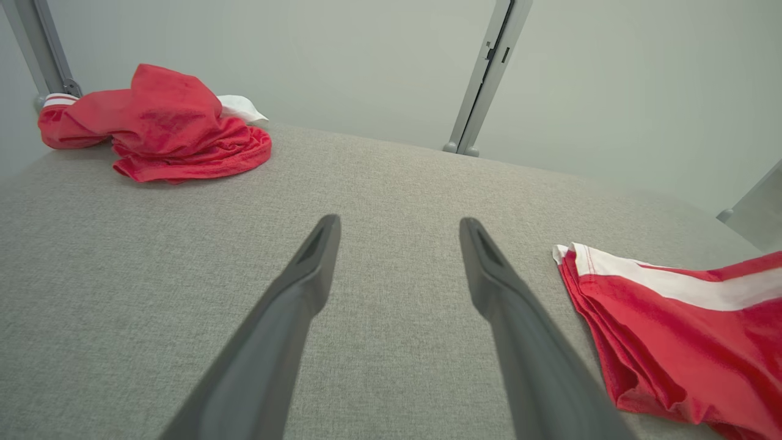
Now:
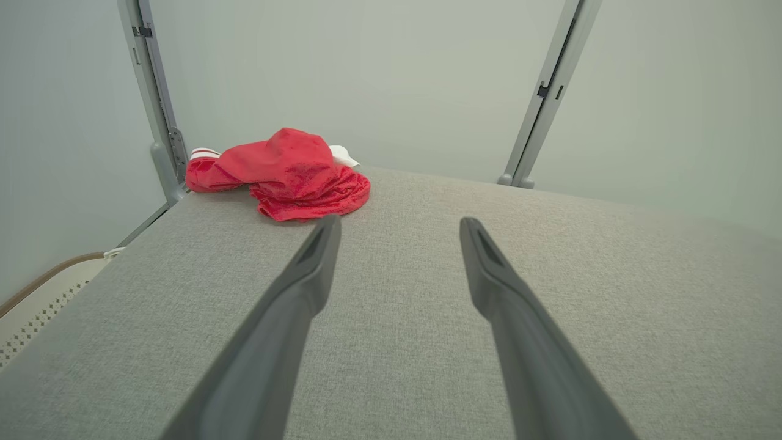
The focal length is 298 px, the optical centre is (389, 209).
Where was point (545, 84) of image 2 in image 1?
[491, 45]
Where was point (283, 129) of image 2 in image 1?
[141, 66]
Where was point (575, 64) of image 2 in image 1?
[522, 24]
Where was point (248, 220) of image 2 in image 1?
[105, 182]
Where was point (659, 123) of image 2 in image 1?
[602, 93]
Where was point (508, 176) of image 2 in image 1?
[453, 144]
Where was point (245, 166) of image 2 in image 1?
[98, 113]
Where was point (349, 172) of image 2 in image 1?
[239, 125]
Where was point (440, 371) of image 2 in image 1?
[309, 361]
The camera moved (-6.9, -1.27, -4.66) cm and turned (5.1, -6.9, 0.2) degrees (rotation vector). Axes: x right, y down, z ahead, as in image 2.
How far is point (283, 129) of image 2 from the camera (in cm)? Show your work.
In image 1: (141, 66)
Lens distortion: too large to triangulate
Depth ≈ 33.8 cm
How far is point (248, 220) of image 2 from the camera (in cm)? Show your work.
In image 1: (105, 182)
Lens distortion: too large to triangulate
Depth ≈ 35.2 cm
